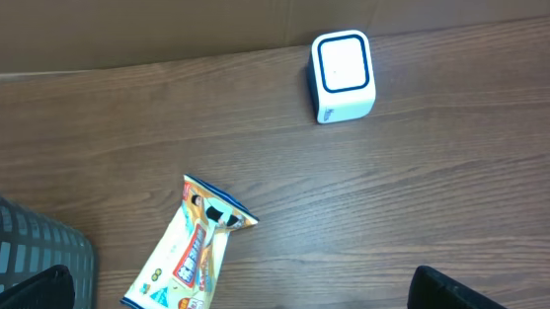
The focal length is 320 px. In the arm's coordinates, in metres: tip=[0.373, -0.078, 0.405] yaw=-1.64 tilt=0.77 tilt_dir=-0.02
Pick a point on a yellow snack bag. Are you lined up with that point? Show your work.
Yellow snack bag: pixel (169, 294)
Spot straight below the gripper: (247, 276)
Error right in the image ≈ -0.113 m
Error up in the image ≈ -0.027 m
Image right, in the arm's axes = (cos(yaw), sin(yaw)) = (cos(-1.64), sin(-1.64)) = (-0.069, -0.998)
Image up, in the arm's axes = (-sin(yaw), cos(yaw)) = (0.998, -0.069)
Move = error right · image right + error up · image up = -0.113 · (-0.069, -0.998) + (-0.027) · (0.998, -0.069) = (-0.019, 0.115) m
Target = tip + move = (0.373, -0.078) + (-0.019, 0.115) = (0.354, 0.037) m
Length of the move = √((-0.019)² + 0.115²) = 0.117 m
Lined up (within 0.02 m)? 0.117 ≥ 0.02, so no
